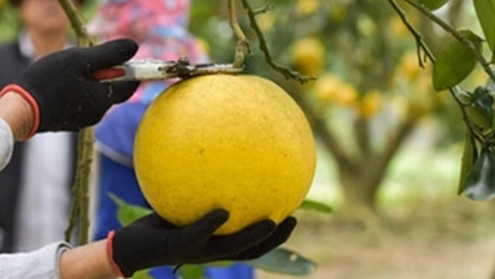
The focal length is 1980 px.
**If you stretched a string from the pruning shears near column 163, row 70 straight to the yellow pomelo near column 224, row 151, how long would it be?**
0.13 m

**If you stretched a string from the black glove near column 189, row 242 straight to point column 475, row 123, how long would it be?**
0.33 m

**If you stretched a string from point column 284, row 146 straight to point column 209, row 234, how long would it be?**
0.11 m

**Work out how far the yellow pomelo near column 224, row 151 is from the camera's viewpoint.**
1.86 m

**Tell me the distance from the viewpoint to the pruning shears.**
1.95 m

**From the camera, how far is the black glove near column 189, row 242?**
1.88 m

**Tell me the distance from the camera to point column 284, row 146.**
1.87 m

**distance camera point column 14, row 268**
2.07 m

